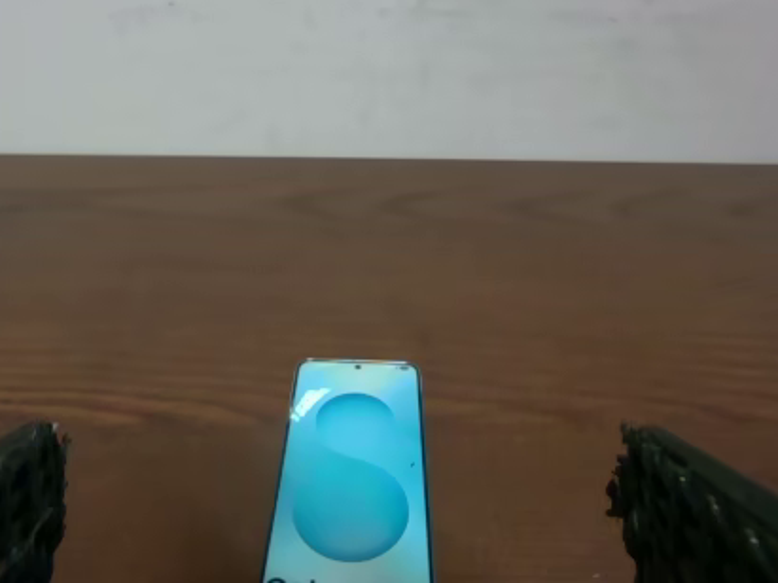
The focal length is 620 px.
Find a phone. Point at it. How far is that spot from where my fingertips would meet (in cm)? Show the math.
Where the fingertips would meet: pixel (334, 461), depth: about 9.5 cm
Phone: pixel (349, 515), depth: about 26.5 cm
Ahead = object depth - fingertip depth = 26.5 - 9.5 = 17.0 cm
Right of the fingertips: about 0.5 cm
Down from the fingertips: about 8.4 cm
Total distance = sqrt(ahead^2 + right^2 + down^2) = sqrt(17.0^2 + 0.5^2 + 8.4^2) = 19.0 cm
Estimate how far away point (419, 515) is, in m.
0.265
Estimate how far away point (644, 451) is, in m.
0.088
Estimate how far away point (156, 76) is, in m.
0.578
